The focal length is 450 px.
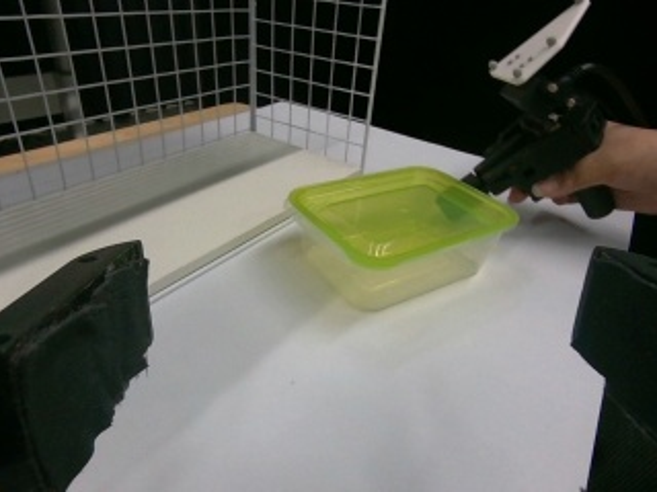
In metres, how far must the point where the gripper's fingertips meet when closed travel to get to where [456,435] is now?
0.152

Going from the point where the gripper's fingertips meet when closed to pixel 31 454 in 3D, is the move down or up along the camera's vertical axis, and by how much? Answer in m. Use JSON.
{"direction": "down", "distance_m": 0.021}

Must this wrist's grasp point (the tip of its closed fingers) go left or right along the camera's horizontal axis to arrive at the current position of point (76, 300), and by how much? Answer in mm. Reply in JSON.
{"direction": "left", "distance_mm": 48}

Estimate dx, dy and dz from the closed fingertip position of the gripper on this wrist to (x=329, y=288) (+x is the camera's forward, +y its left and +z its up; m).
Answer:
(0.204, 0.007, -0.022)

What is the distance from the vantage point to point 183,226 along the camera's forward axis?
13.40 inches

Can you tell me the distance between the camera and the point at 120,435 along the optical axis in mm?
205

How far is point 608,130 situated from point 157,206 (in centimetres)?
37.0

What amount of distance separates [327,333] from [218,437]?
0.306ft

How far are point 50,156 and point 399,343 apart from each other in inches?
14.96

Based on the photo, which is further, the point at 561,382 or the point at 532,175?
the point at 532,175

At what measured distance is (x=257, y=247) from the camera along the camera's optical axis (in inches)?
13.91

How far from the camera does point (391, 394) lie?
242mm

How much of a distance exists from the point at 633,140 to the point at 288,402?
0.332m

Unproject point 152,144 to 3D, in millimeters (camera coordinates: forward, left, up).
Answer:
(478, 190, 110)

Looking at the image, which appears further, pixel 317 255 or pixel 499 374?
pixel 317 255

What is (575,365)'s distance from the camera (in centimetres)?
27.3

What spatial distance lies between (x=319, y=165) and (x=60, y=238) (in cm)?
25.4

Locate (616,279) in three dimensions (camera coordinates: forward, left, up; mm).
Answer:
(80, -52, -6)

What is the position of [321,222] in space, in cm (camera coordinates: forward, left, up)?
(29.8, 0.5, 1.6)

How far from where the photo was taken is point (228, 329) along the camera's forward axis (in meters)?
0.273

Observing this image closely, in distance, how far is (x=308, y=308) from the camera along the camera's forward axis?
29.7 cm

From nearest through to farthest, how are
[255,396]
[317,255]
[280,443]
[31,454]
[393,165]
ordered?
[31,454] < [280,443] < [255,396] < [317,255] < [393,165]

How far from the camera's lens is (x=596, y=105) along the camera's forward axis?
34.5 centimetres

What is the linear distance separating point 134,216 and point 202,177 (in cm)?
8.9

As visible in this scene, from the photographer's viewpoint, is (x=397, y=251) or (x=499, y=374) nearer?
(x=499, y=374)

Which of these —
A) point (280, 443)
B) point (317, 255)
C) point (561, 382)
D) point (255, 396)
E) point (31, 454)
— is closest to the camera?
point (31, 454)

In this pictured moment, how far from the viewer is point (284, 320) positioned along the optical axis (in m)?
0.284
